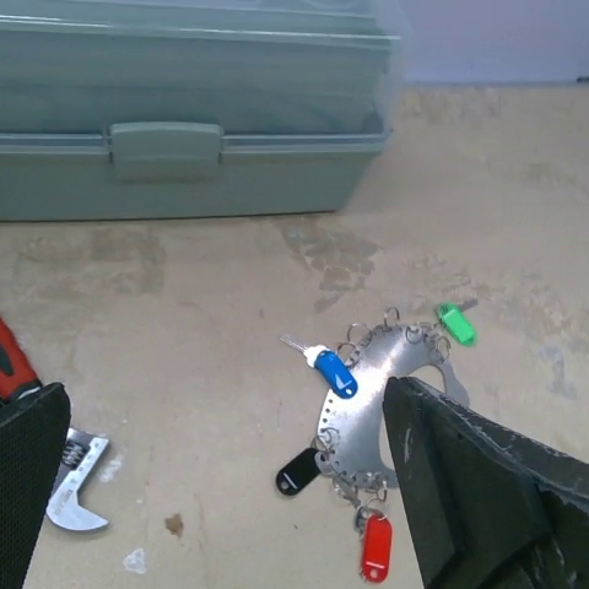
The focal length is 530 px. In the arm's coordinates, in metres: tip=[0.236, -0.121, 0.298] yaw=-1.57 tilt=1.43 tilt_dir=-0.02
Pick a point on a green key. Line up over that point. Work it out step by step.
Green key: pixel (448, 312)
Going straight down, the gripper lands at: (196, 550)
Offset right in the image ≈ 0.237 m
Offset up in the image ≈ 0.223 m
Image right, in the arm's axes = (cos(yaw), sin(yaw)) = (cos(-1.57), sin(-1.57)) = (0.001, -1.000)
Image up, in the arm's axes = (-sin(yaw), cos(yaw)) = (1.000, 0.001)
Move = offset right * image right + offset up * image up = 0.237 * (0.001, -1.000) + 0.223 * (1.000, 0.001) = (0.223, -0.237) m
Target = tip + move = (0.236, -0.121) + (0.223, -0.237) = (0.459, -0.358) m
Distance to move = sqrt(0.223^2 + (-0.237)^2) = 0.325 m
Lined up before moving (within 0.02 m)? 0.325 >= 0.02, so no
